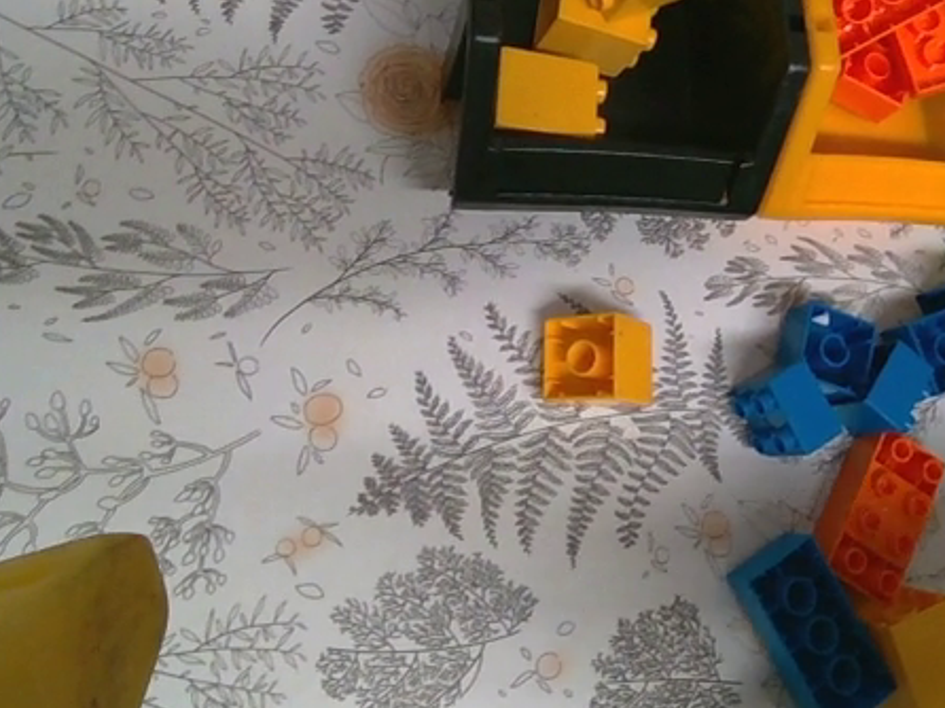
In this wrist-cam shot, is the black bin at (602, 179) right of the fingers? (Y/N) Y
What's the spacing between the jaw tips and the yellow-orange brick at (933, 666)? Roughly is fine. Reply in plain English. Distance from the claw tips to the yellow-orange brick at (933, 666) is estimated at 27 cm.
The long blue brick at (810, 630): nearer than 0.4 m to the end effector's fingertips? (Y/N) Y
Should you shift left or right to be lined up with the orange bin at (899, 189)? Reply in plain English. The lateral correction needed for the orange bin at (899, 189) is to the right.
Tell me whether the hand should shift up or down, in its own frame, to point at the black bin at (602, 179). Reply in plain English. In the end effector's frame, the vertical direction toward the black bin at (602, 179) is down.
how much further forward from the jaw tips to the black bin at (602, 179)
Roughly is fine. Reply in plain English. Projected onto the approach axis, the distance from the fingertips to the black bin at (602, 179) comes to 22 cm.
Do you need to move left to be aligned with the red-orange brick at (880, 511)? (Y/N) N
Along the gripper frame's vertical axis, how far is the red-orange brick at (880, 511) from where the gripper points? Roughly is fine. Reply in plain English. The gripper's vertical error to the red-orange brick at (880, 511), expressed in its own frame, is 15 cm down.
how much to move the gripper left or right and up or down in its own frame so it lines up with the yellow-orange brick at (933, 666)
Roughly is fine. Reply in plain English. The alignment correction needed for the yellow-orange brick at (933, 666) in the tool frame is 14 cm right and 19 cm down.
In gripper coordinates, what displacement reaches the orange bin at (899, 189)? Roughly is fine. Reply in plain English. In the end effector's own frame, reaching the orange bin at (899, 189) takes a move of 14 cm right, 5 cm down and 24 cm forward.
